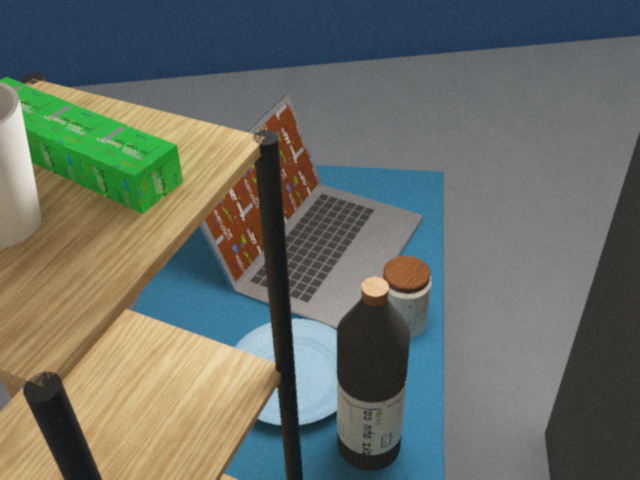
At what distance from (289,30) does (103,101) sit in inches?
117.02

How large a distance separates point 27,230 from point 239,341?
2.222 ft

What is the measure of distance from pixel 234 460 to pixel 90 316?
0.634 m

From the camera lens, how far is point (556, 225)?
8.879ft

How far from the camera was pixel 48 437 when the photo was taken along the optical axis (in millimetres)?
425

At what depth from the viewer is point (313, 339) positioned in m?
1.168

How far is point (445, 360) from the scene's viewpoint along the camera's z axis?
2.261 m

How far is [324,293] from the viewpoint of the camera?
1241mm

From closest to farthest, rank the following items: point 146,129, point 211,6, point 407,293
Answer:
point 146,129 → point 407,293 → point 211,6

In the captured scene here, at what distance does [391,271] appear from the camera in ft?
3.697

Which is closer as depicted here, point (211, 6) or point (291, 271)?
point (291, 271)

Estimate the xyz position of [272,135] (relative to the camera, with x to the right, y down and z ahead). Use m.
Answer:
(-0.037, -0.082, 0.585)

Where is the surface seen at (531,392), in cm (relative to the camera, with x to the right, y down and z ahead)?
(61.3, 44.2, 216.8)

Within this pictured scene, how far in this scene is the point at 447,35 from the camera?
11.831 feet

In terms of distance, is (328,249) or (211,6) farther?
(211,6)

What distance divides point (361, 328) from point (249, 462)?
12.00 inches

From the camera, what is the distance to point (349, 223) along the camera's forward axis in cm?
137.1
